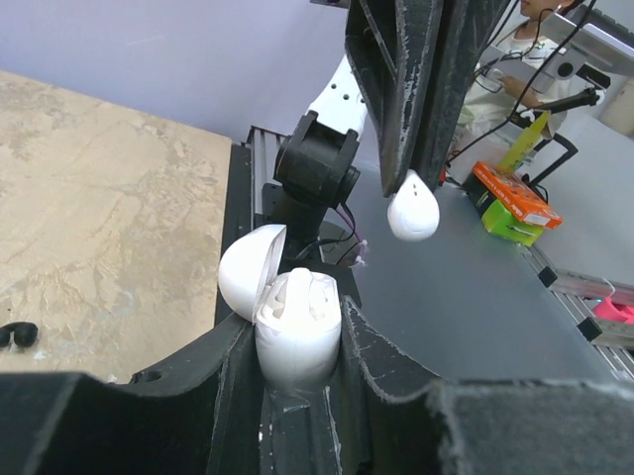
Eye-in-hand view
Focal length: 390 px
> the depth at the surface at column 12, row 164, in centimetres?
41.1 centimetres
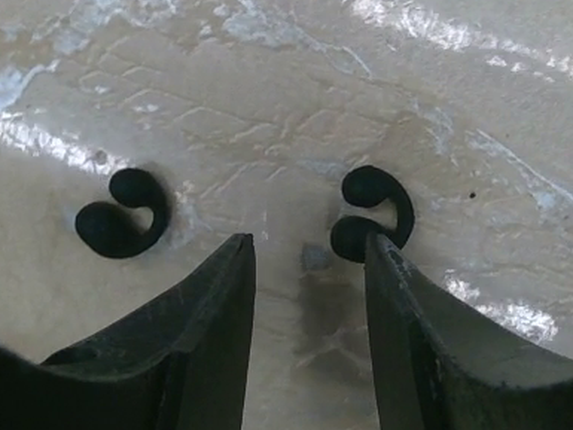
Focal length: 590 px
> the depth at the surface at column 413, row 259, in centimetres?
16.9 centimetres
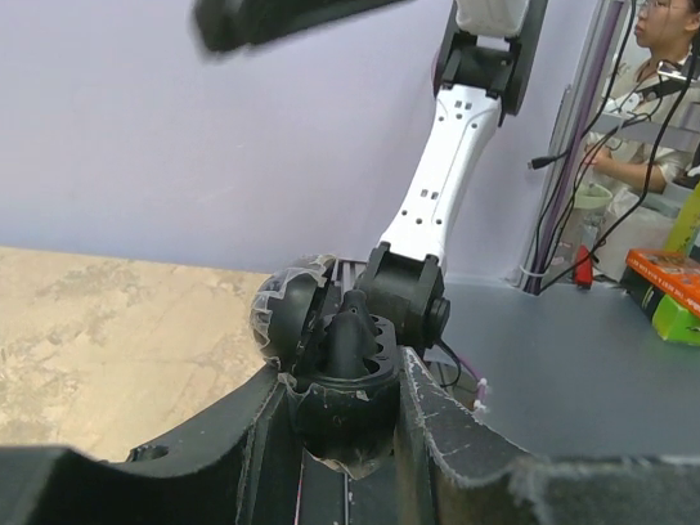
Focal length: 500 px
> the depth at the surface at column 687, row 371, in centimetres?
61.8 centimetres
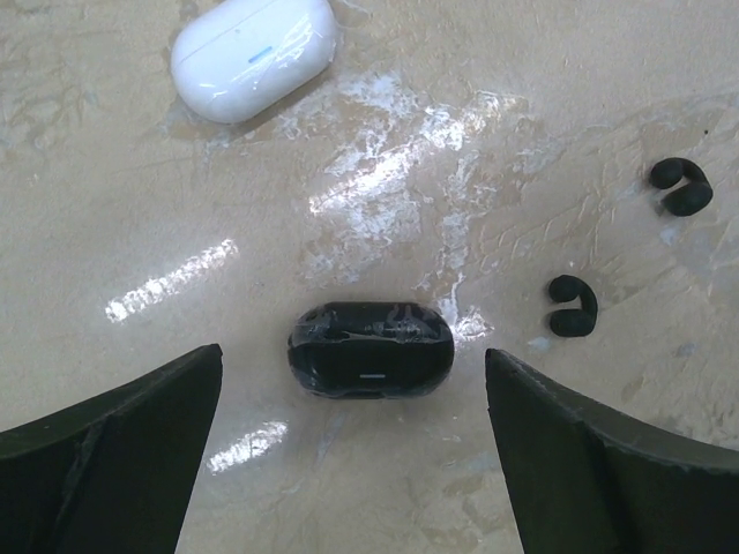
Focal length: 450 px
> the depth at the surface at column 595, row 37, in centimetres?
19.4 centimetres
